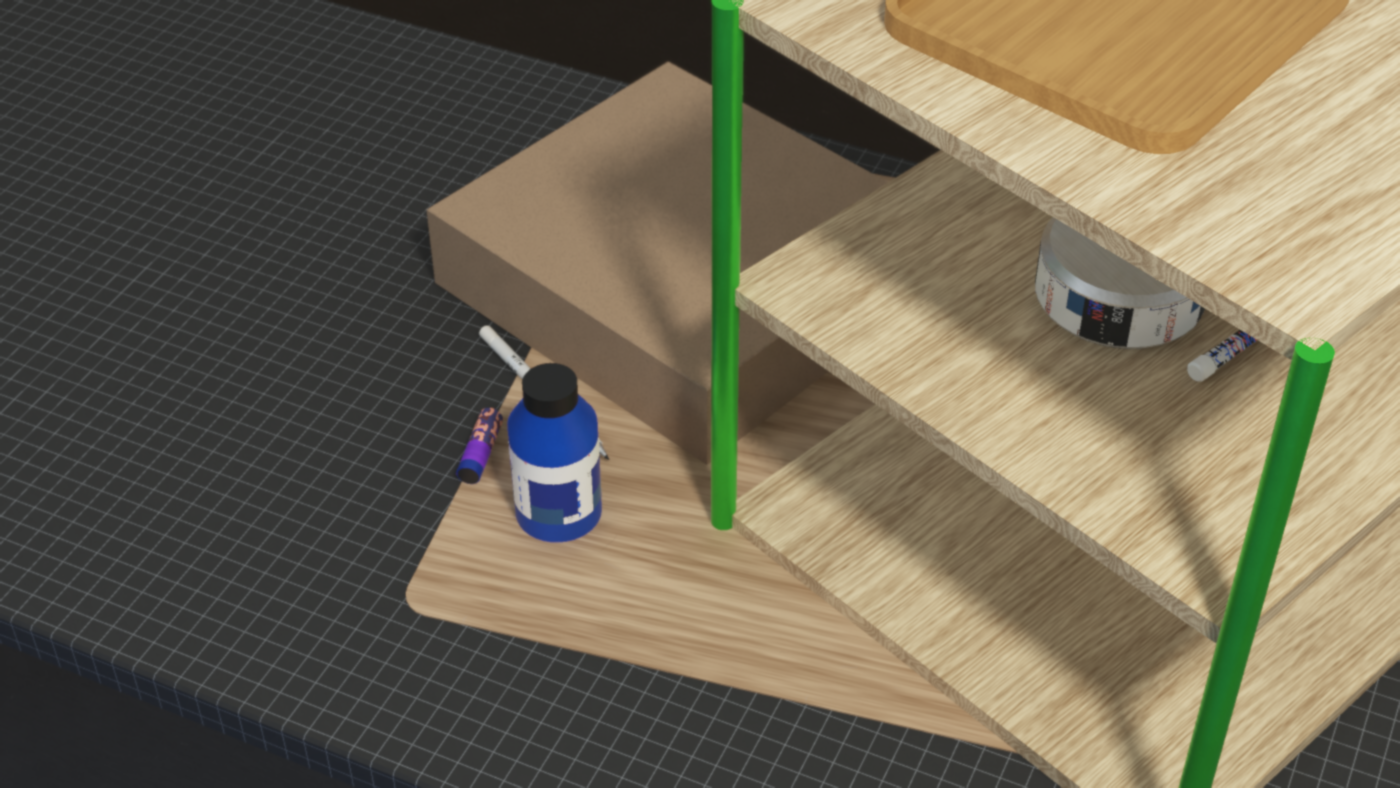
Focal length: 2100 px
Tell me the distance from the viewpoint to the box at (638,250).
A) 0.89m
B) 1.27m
B
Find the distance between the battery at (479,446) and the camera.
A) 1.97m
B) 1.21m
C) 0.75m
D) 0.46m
B
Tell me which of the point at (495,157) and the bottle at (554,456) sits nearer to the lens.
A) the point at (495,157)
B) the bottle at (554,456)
B
